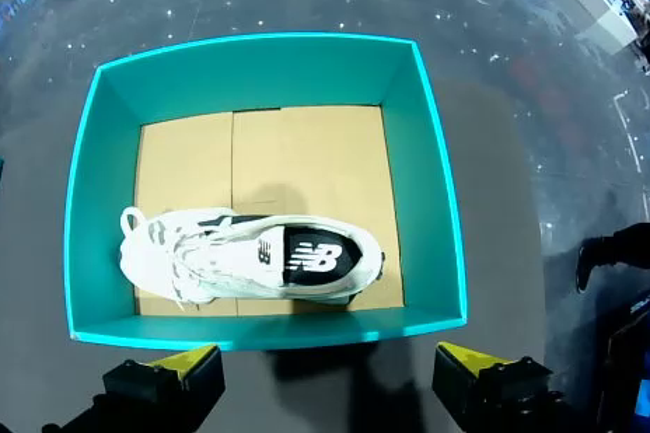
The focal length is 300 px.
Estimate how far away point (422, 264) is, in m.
0.31
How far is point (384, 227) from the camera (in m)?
0.38
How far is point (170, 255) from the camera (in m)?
0.27
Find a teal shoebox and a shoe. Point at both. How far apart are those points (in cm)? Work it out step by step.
Teal shoebox: pixel (292, 67), depth: about 29.9 cm
Shoe: pixel (215, 252), depth: about 25.8 cm
Offset across the image: about 22.0 cm
Depth offset = 29.9 - 25.8 = 4.1 cm
Straight-line distance = sqrt(offset across the image^2 + depth offset^2) = sqrt(22.0^2 + 4.1^2) = 22.4 cm
